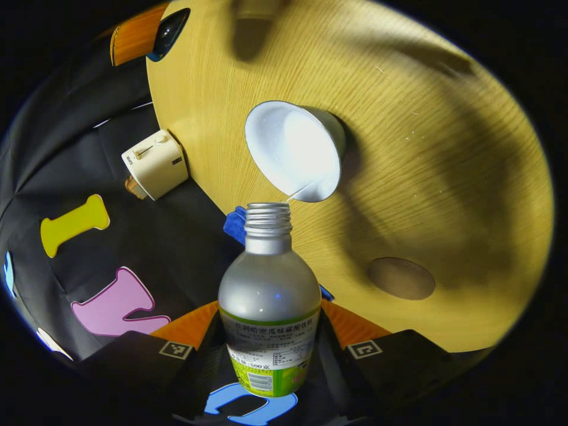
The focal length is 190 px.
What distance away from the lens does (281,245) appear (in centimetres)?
9.6

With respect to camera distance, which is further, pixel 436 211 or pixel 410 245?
pixel 410 245

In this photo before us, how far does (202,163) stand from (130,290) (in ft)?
1.313

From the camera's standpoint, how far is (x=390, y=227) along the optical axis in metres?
0.139

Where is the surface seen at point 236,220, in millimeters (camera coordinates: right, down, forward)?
(-112, 21, 441)

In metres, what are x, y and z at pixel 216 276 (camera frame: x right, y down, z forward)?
(-0.170, 0.180, 0.438)

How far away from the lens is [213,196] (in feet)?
1.668

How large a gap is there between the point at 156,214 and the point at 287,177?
47.8cm

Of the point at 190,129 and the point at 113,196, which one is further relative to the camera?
the point at 113,196

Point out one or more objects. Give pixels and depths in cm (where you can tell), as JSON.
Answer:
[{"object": "clear water bottle", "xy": [270, 284]}, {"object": "round brown coaster", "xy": [401, 277], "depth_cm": 16.9}, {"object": "white teacup", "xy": [293, 151]}]

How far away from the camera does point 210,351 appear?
0.218 feet

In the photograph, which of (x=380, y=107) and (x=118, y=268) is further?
(x=118, y=268)

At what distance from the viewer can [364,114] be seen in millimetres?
91

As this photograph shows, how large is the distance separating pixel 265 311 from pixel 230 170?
28.1 cm

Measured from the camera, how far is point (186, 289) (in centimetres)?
38.9

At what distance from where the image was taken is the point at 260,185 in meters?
0.271

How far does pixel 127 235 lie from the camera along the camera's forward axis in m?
0.385

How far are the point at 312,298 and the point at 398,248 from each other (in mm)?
106
